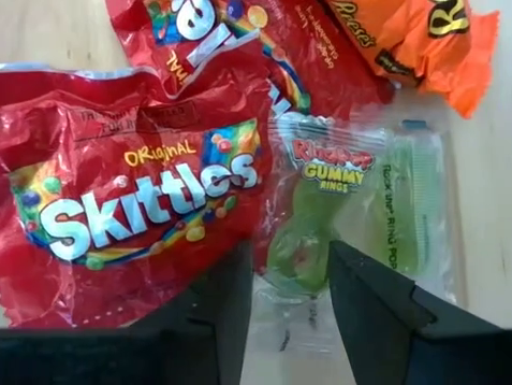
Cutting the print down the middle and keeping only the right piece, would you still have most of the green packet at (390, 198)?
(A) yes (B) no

A

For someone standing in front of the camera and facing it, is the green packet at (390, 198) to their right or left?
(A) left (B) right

A

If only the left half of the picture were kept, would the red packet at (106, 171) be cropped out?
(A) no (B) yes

A

